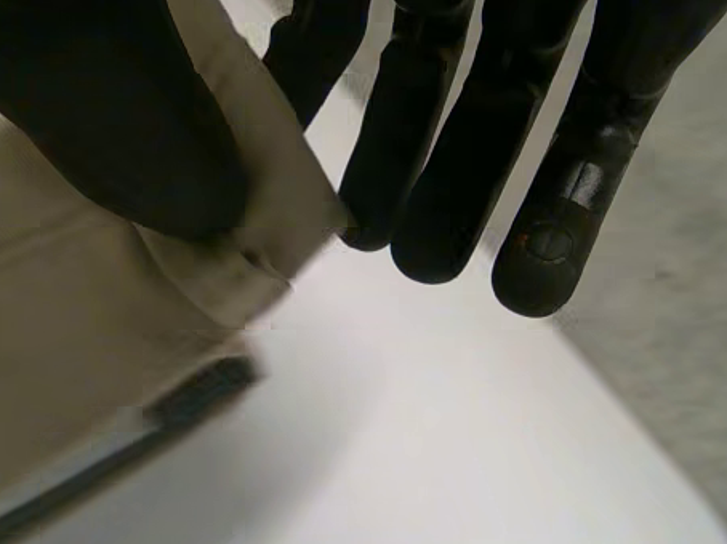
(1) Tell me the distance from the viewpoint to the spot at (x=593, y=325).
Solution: 614 millimeters
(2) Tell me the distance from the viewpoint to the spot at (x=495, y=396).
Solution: 429 millimeters
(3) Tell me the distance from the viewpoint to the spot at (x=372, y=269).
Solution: 420 millimeters
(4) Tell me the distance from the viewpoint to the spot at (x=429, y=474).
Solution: 319 millimeters
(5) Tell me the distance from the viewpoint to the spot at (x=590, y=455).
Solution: 485 millimeters
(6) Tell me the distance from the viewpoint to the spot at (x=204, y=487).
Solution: 220 millimeters
